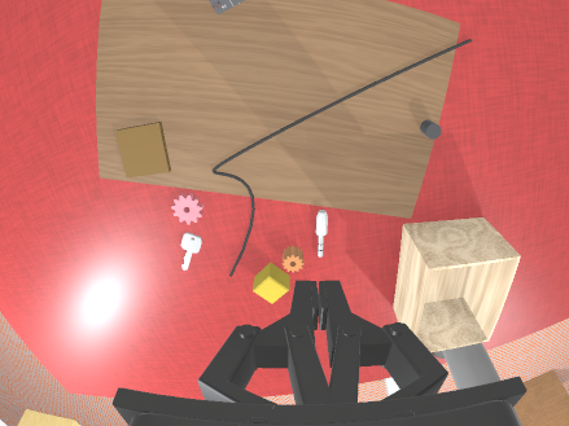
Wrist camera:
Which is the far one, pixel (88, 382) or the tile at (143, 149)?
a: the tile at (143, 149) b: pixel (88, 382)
b
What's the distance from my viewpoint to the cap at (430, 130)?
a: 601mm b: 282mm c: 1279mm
b
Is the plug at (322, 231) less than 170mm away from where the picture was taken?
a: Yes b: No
b
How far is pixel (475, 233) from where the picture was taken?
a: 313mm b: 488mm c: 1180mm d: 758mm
a
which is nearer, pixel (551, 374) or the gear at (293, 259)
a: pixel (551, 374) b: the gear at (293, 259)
b
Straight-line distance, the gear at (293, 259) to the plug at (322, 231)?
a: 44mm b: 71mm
a
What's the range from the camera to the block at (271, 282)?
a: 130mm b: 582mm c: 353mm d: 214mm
c
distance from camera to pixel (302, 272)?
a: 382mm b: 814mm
a
